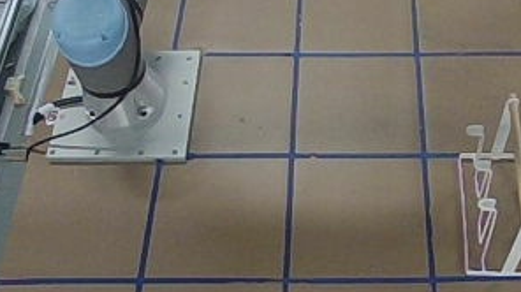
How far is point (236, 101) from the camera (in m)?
1.244
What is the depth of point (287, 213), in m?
1.122
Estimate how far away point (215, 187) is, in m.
1.150
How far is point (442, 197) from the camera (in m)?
1.136
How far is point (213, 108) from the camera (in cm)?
123.9
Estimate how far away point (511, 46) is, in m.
1.305
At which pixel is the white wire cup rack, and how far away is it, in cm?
(507, 227), 110.5 cm
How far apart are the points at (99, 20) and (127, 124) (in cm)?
21.2
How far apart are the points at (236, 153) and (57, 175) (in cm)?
32.1
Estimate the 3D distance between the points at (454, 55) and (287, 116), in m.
0.361
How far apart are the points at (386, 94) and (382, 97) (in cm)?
1.2
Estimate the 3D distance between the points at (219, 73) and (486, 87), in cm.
52.6
